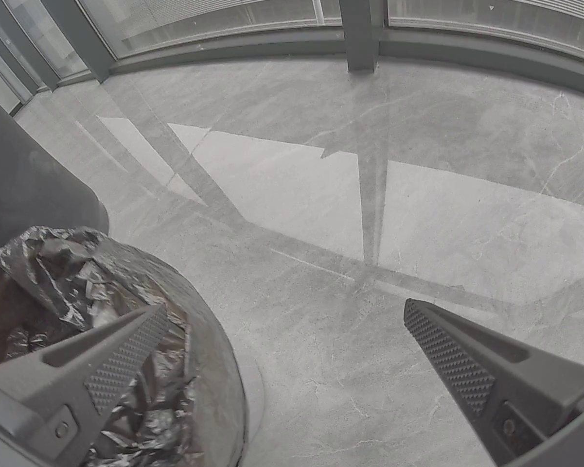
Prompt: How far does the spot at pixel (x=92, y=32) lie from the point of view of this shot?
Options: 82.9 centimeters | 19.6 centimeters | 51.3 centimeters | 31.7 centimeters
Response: 82.9 centimeters

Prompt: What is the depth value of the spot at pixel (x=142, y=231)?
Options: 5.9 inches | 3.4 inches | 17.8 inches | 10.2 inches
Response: 17.8 inches

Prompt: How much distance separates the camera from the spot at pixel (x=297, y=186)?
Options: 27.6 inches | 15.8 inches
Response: 15.8 inches

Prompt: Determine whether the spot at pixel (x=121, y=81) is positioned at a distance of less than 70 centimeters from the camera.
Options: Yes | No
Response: No

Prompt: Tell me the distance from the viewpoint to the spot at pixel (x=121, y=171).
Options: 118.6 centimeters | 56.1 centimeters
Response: 56.1 centimeters

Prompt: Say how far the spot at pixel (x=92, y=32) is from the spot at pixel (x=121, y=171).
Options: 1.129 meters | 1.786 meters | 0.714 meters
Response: 1.129 meters

